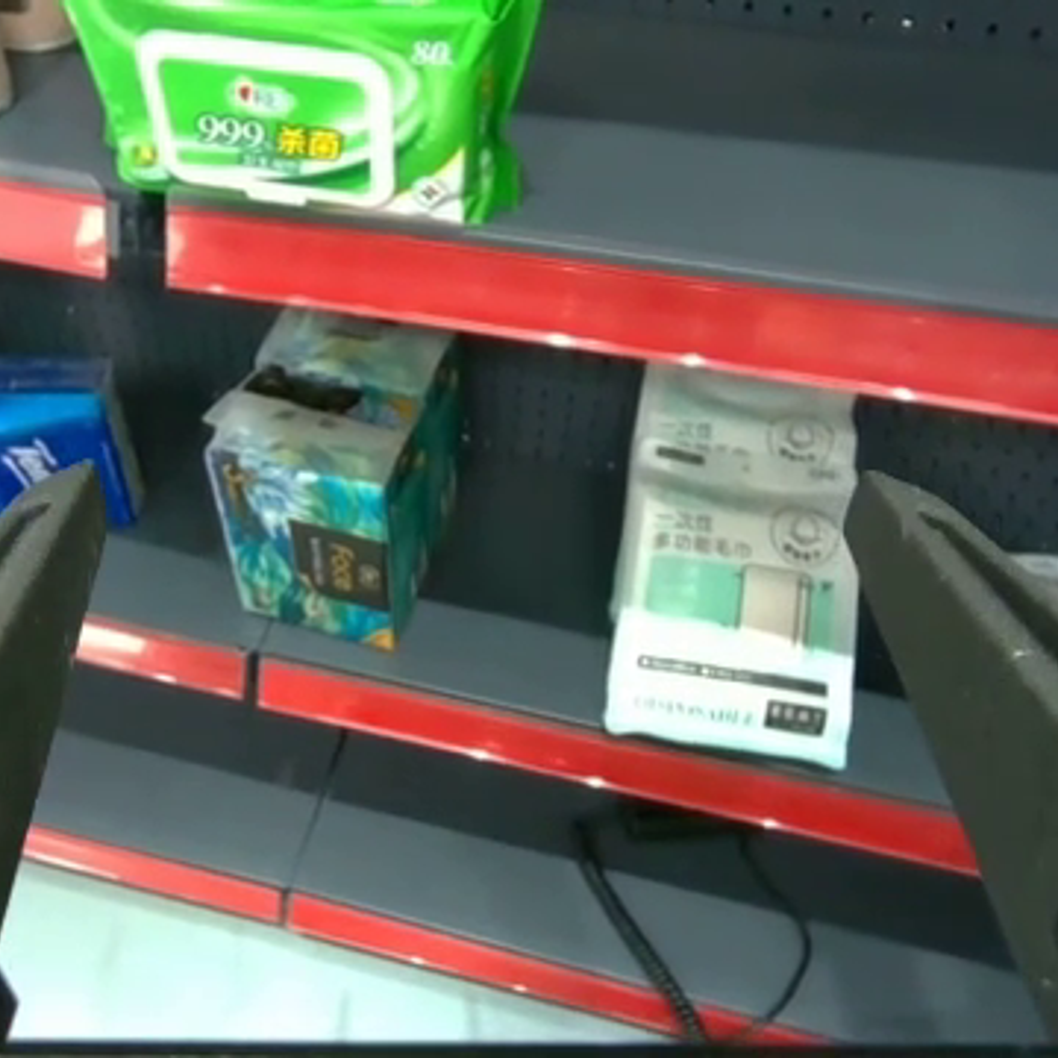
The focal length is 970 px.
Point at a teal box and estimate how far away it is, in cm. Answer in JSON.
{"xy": [333, 486], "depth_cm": 65.3}
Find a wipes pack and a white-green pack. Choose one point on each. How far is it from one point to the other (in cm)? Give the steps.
Wipes pack: at (310, 101), depth ≈ 41.4 cm
White-green pack: at (736, 589), depth ≈ 72.7 cm
Difference in the image plane ≈ 36.7 cm
Depth difference = 72.7 - 41.4 = 31.3 cm
Distance = √(difference in the image plane² + depth difference²) = √(36.7² + 31.3²) = 48.2 cm
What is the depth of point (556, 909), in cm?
102.4
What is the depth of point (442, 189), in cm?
44.2
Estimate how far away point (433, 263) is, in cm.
46.0
